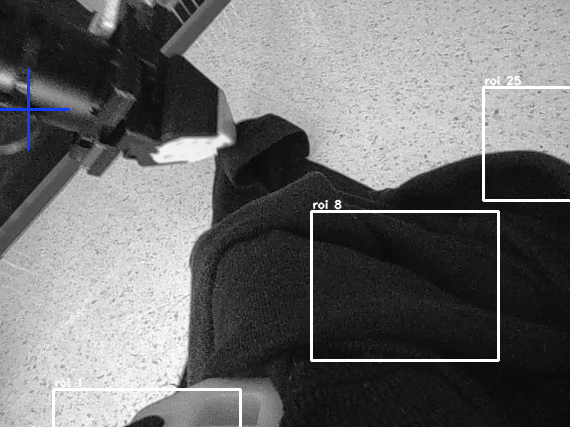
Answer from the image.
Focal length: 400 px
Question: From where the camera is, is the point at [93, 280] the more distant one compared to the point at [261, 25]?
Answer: No.

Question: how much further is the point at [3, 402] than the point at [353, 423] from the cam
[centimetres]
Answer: Approximately 29.4 centimeters.

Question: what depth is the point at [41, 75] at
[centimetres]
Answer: Approximately 20.0 centimeters.

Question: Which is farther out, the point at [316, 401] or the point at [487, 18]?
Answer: The point at [487, 18].

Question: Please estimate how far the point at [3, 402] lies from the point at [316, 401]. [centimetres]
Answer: Approximately 41.1 centimeters.

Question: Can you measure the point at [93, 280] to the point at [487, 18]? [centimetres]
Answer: Approximately 42.5 centimeters.

